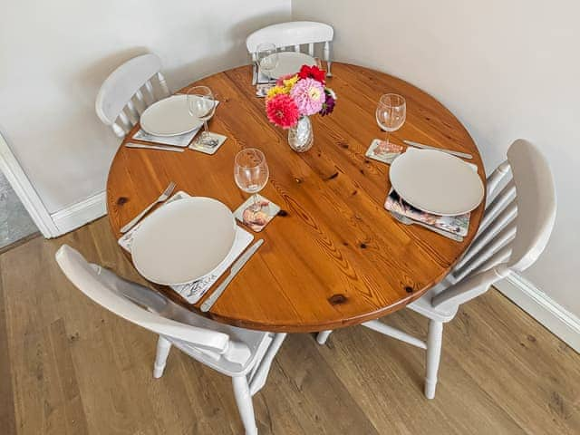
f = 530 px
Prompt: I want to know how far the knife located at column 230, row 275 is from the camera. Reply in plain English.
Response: Measured from the camera, the knife located at column 230, row 275 is 1.21 meters away.

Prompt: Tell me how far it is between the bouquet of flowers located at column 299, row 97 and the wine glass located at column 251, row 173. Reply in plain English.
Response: The bouquet of flowers located at column 299, row 97 and the wine glass located at column 251, row 173 sit about 0.23 meters from each other.

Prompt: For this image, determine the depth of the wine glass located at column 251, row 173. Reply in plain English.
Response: From the lens, the wine glass located at column 251, row 173 is about 1.28 meters away.

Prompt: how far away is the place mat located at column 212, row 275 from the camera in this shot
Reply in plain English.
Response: The photo places the place mat located at column 212, row 275 at a depth of 1.21 meters.

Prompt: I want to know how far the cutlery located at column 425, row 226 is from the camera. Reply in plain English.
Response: Seen from the camera, the cutlery located at column 425, row 226 lies at a depth of 1.28 meters.

